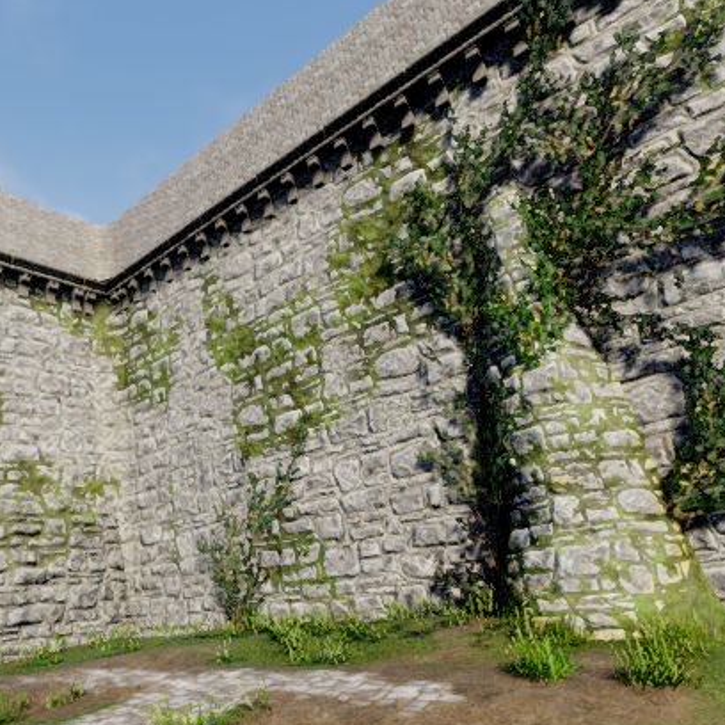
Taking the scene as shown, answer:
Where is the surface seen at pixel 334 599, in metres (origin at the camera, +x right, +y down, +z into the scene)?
(-0.74, 5.99, 14.01)

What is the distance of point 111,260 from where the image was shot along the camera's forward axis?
2186 cm

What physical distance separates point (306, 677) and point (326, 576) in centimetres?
529

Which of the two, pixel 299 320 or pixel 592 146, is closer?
pixel 592 146

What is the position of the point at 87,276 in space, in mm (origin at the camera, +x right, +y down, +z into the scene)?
(-10721, -3326, 21359)

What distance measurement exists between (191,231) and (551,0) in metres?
12.2

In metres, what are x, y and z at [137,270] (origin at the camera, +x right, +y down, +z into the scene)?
(-8.58, -3.44, 21.02)

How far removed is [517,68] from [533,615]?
11.9m

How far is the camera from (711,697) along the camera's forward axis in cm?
690

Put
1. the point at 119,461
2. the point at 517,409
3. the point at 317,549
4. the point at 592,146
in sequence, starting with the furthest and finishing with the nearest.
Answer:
the point at 119,461 > the point at 317,549 > the point at 592,146 > the point at 517,409

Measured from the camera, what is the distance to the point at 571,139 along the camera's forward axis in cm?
1241

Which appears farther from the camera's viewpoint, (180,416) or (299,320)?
(180,416)

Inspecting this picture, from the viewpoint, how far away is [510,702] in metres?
6.79

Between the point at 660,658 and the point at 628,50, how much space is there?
11.0m

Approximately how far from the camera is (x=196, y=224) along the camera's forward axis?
63.0ft

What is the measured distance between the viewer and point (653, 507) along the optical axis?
10235 millimetres

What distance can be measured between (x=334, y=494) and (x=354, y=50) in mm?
12198

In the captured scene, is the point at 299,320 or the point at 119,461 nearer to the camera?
the point at 299,320

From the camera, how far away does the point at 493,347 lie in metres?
12.4

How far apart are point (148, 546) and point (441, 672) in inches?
520

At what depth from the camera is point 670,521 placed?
10.3 meters

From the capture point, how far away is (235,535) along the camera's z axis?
642 inches

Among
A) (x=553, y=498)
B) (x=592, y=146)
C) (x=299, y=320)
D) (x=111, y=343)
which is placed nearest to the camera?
(x=553, y=498)
